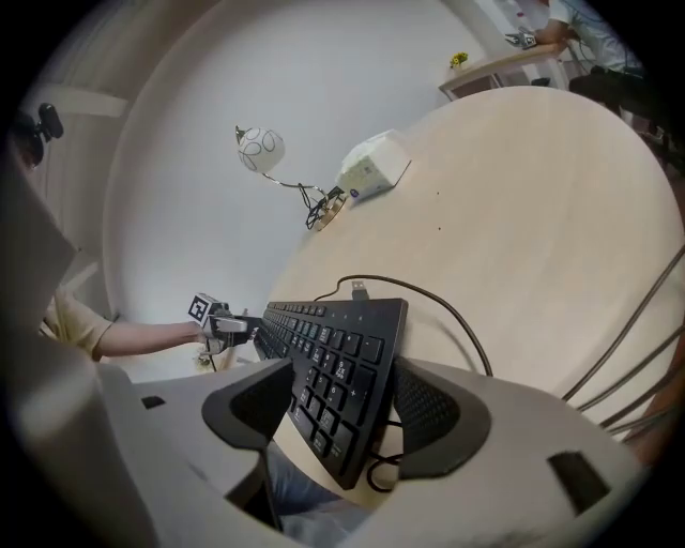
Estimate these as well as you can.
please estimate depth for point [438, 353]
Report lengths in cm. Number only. 9.7
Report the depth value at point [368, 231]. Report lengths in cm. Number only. 27.2
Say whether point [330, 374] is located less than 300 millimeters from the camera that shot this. Yes.
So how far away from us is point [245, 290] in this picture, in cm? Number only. 134.7
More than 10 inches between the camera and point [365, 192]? Yes.
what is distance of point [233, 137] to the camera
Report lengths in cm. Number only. 79.7
